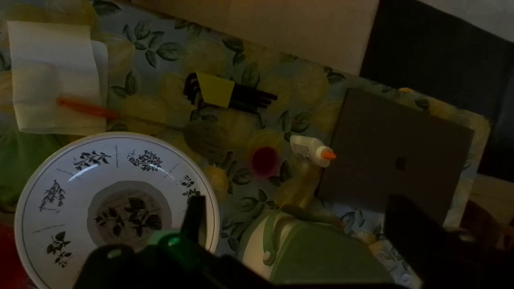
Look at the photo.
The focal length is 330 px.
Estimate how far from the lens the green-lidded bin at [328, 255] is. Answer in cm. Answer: Roughly 50.8 centimetres
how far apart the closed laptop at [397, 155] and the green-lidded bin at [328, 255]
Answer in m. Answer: Roughly 0.389 metres
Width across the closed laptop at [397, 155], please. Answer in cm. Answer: Roughly 25.1 centimetres
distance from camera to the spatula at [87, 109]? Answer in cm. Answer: Roughly 57.8 centimetres
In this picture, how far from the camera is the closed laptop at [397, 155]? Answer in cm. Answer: Roughly 77.4 centimetres
